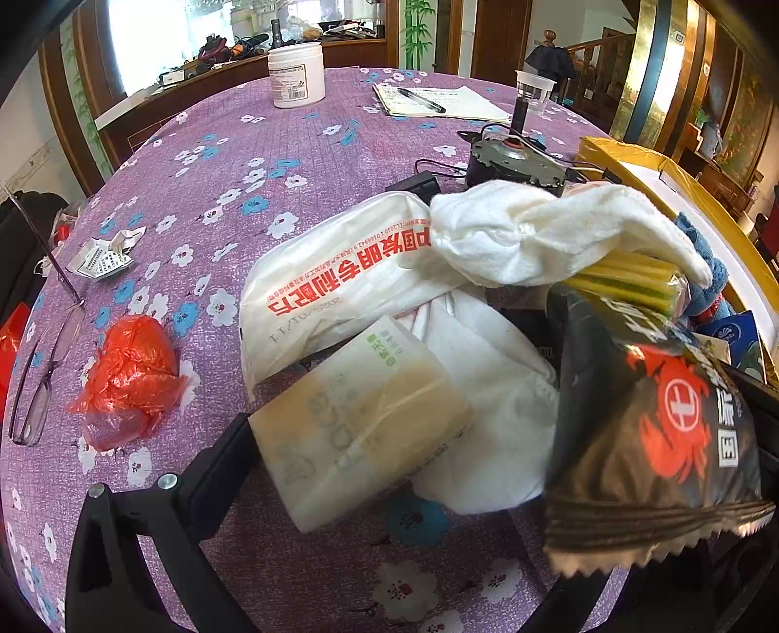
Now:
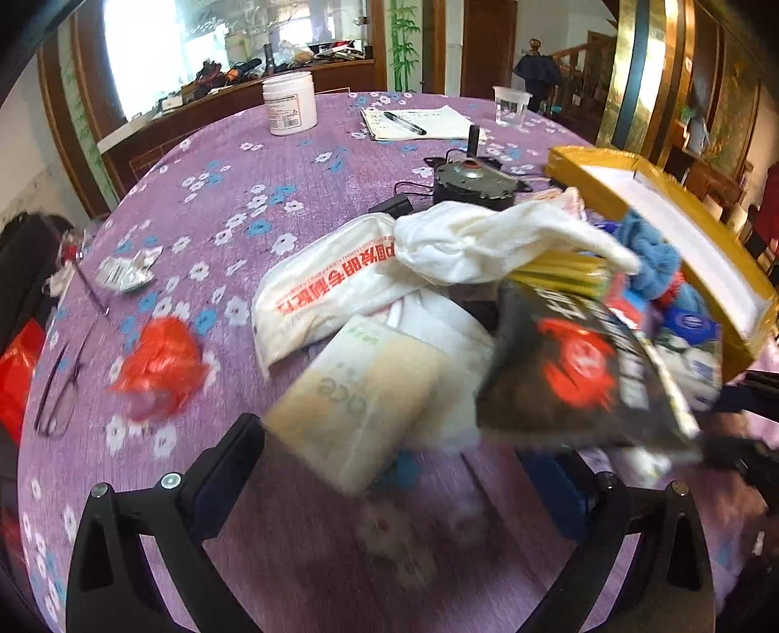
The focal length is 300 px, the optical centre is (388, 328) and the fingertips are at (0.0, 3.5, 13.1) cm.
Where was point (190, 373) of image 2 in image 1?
[163, 388]
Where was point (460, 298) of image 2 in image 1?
[500, 304]
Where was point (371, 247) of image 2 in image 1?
[396, 233]
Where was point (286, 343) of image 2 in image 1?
[281, 353]
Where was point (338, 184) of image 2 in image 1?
[349, 159]
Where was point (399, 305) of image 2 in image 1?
[426, 310]
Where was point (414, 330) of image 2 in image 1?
[442, 344]
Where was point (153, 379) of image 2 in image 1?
[118, 397]
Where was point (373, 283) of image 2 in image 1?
[396, 279]
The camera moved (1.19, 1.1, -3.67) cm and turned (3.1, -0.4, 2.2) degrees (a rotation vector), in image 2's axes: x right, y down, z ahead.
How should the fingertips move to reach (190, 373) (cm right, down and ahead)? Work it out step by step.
Match in image 1: (163, 388)
Lens distortion: too large to triangulate
Depth: about 13.6 cm
Right of the camera: about -10.8 cm
Down from the camera: about 2.5 cm
Offset = (right, down, depth) - fingertips = (-10.8, 2.5, 13.6) - (0.0, 3.5, 13.1) = (-10.8, -1.0, 0.5) cm
Would closing now pinch that exact spot? no
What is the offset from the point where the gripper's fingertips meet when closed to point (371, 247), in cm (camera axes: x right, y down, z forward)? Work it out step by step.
Match in image 1: (396, 233)
Lens distortion: small
Without the rotation = (396, 233) rotated by (-3.1, 0.4, -2.2) degrees = (395, 250)
Shift in x = 395 - 371 = 24 px
Pixels from centre = 395 - 388 = 7 px
Depth = (focal length * move right - pixels from centre * move ahead) / shift = (300 * 1.19 - 7 * (-3.67)) / 24 = (357 - (-25.69)) / 24 = 382.69 / 24 = 15.9 cm
Right of the camera = (x - centre x) * depth / focal length = (371 - 388) * 15.9 / 300 = -0.9 cm
Down from the camera = (y - centre y) * depth / focal length = (247 - 328) * 15.9 / 300 = -4.3 cm
Offset = (right, down, depth) - fingertips = (-0.9, -4.3, 15.9) - (0.0, 3.5, 13.1) = (-0.9, -7.8, 2.8) cm
Would closing now pinch that exact spot? no
